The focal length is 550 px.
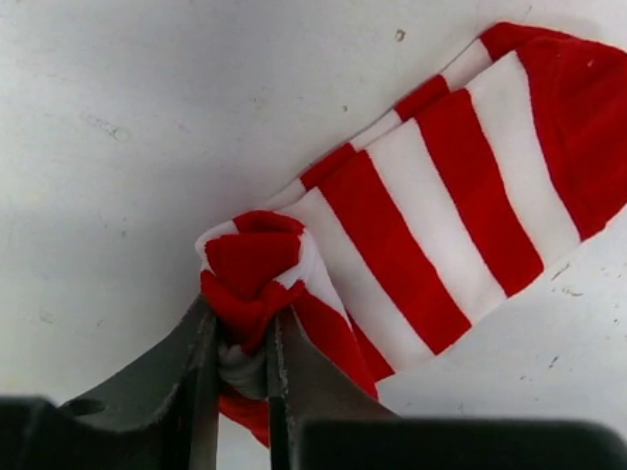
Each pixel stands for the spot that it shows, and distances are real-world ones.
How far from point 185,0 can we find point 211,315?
70mm

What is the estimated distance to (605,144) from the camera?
0.563 ft

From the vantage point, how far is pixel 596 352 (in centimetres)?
25.8

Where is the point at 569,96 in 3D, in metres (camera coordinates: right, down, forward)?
(0.072, -0.039, 0.162)

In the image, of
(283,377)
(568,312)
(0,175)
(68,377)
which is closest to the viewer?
(283,377)

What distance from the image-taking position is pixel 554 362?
0.25 metres

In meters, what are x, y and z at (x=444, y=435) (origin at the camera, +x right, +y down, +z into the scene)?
(0.008, 0.012, 0.034)

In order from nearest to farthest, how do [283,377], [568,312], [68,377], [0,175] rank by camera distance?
[283,377]
[0,175]
[68,377]
[568,312]

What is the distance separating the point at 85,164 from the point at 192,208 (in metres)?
0.03

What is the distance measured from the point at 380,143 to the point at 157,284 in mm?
73

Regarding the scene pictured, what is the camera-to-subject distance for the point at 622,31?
0.17 m

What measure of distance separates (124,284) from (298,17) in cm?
8.2

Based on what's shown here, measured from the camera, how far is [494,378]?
0.778 ft

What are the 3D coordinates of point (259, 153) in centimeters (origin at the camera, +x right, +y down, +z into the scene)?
(-1.4, -2.1, 14.4)

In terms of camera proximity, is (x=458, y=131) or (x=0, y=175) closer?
(x=0, y=175)

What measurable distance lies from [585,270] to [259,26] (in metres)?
0.17

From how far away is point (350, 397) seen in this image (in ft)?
0.27

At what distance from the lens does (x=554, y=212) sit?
0.18 m

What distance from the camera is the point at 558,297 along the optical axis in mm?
226

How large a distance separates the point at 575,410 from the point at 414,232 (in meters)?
0.17

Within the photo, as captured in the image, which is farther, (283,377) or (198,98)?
(198,98)

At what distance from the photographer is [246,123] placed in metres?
0.14

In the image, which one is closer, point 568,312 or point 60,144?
point 60,144
